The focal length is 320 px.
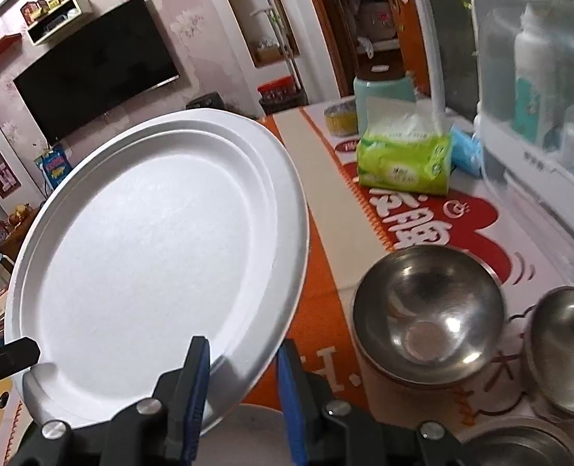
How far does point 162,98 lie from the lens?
1829 mm

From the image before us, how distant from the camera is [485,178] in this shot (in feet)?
1.222

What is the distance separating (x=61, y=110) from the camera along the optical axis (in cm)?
165.2

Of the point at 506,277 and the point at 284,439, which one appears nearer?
the point at 284,439

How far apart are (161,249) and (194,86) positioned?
6.470 feet

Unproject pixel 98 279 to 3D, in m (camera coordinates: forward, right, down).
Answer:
(0.171, -0.117, 0.027)

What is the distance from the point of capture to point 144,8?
141.0 centimetres

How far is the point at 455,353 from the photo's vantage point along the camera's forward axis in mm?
203

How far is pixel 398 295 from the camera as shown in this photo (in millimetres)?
239

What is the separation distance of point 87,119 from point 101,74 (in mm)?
341

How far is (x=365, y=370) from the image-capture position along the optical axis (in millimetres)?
246

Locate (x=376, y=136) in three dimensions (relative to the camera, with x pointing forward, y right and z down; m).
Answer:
(0.425, 0.130, -0.137)

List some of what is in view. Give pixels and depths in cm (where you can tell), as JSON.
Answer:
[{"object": "plate", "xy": [157, 265], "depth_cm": 16.4}, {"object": "clear domed lid", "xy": [562, 115]}, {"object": "green tissue pack", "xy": [401, 161], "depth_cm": 39.3}]

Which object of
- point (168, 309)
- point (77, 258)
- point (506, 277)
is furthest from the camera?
point (506, 277)

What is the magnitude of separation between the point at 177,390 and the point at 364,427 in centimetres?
5.2

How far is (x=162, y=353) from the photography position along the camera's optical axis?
0.443ft

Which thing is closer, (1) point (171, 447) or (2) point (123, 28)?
(1) point (171, 447)

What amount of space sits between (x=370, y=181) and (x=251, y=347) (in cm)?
36.9
